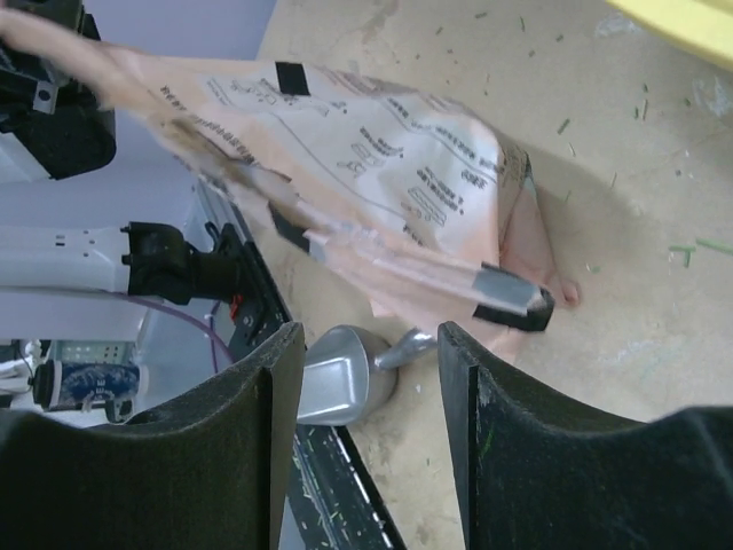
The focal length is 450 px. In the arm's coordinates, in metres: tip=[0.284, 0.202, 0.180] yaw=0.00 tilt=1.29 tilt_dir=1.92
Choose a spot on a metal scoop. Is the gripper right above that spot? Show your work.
Metal scoop: at (349, 372)
Spot straight below the gripper: (599, 350)
Error right in the image: about -0.179 m
Error up in the image: about -0.008 m
Image right, in the arm's axes = (cos(yaw), sin(yaw)) = (cos(0.00), sin(0.00)) = (1.000, 0.000)
Image up, in the arm's axes = (-sin(yaw), cos(yaw)) = (0.000, 1.000)
Move = error right * image right + error up * image up = -0.179 * (1.000, 0.000) + (-0.008) * (0.000, 1.000) = (-0.179, -0.008) m
Target = tip + move = (0.284, 0.202) + (-0.179, -0.008) = (0.105, 0.194) m
Length of the move = sqrt((-0.179)^2 + (-0.008)^2) = 0.179 m
Lined up (within 0.02 m)? 0.179 >= 0.02, so no
